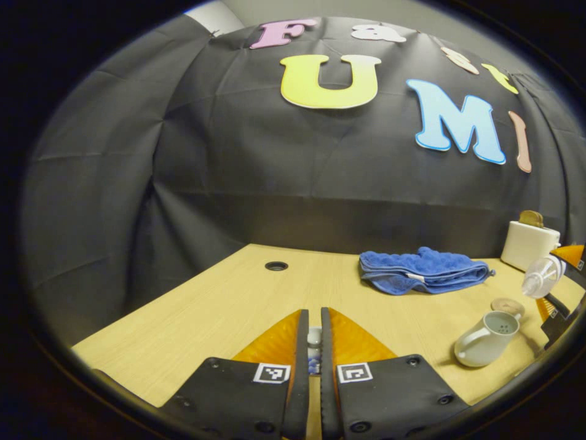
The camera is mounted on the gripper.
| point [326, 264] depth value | 50 centimetres |
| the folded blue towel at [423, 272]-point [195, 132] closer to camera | the folded blue towel at [423, 272] |
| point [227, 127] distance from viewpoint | 54 centimetres |
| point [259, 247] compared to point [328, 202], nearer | point [328, 202] |
